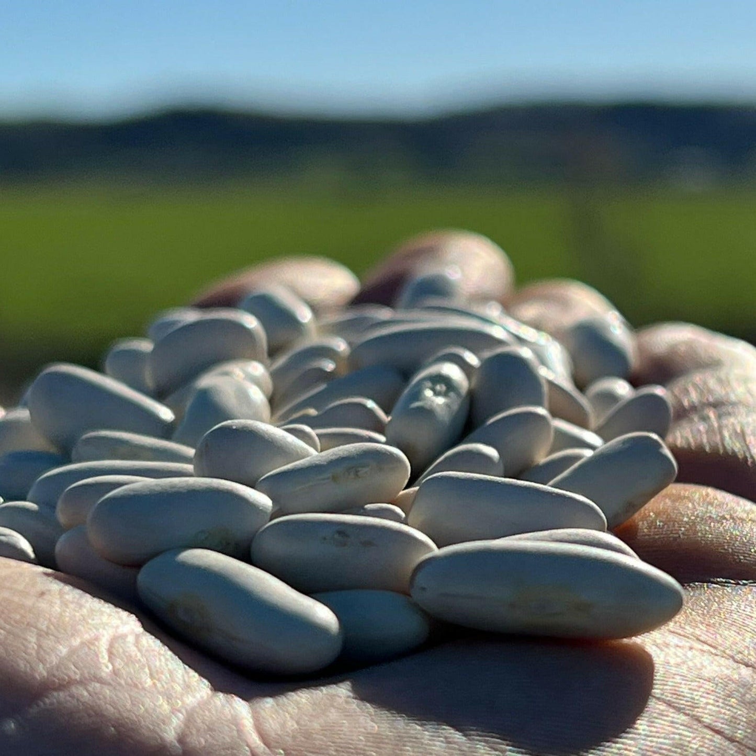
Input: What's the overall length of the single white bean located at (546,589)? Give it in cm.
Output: Best guess, 1.6 cm.
